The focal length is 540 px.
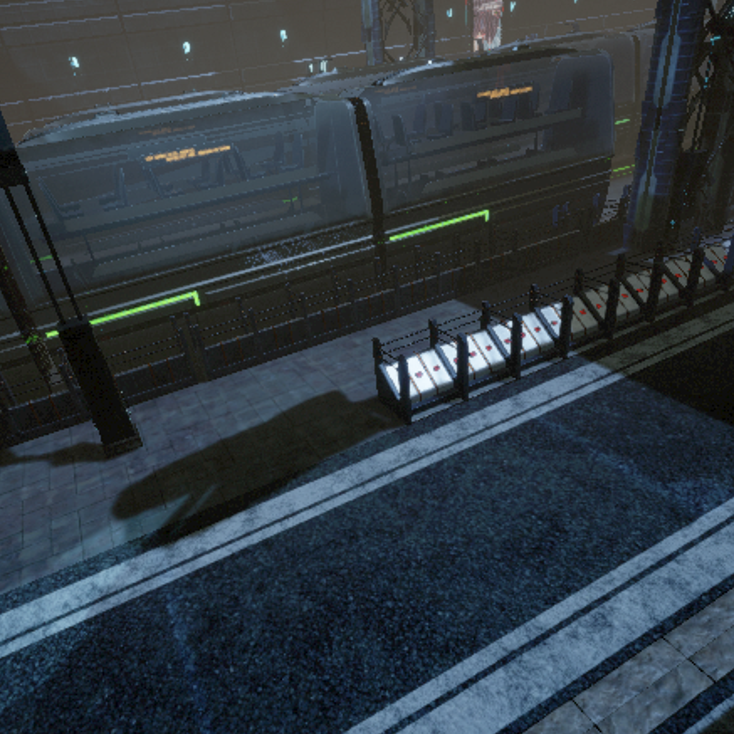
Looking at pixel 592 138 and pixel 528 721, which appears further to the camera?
pixel 592 138

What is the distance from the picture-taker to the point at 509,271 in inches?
574

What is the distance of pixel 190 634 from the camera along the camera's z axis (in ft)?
19.9

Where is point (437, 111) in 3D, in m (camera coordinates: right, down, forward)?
(1.92, -7.15, 15.65)

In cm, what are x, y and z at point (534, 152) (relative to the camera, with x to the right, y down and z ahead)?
(517, -667, 1750)

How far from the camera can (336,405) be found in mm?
10099

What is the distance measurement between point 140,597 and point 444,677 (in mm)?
3884

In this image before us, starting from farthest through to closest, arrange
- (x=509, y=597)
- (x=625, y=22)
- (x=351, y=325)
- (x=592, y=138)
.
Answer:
1. (x=625, y=22)
2. (x=592, y=138)
3. (x=351, y=325)
4. (x=509, y=597)

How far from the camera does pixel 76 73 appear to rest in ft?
94.7

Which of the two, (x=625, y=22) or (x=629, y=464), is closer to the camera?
(x=629, y=464)

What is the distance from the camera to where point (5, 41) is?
26.8 m

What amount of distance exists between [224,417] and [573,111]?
12994mm

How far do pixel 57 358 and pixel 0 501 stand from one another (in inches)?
142

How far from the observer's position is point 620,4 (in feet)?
148

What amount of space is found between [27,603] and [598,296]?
11.5 metres

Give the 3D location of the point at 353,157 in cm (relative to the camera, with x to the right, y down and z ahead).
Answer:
(-37, -501, 1317)

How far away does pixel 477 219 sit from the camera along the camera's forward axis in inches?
600

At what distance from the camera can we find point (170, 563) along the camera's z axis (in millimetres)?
7040

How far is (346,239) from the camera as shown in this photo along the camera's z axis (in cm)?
1350

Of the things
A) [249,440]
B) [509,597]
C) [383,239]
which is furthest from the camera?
[383,239]

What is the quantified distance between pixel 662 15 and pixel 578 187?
449 centimetres

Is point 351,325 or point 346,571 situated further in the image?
point 351,325

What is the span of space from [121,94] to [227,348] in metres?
26.2
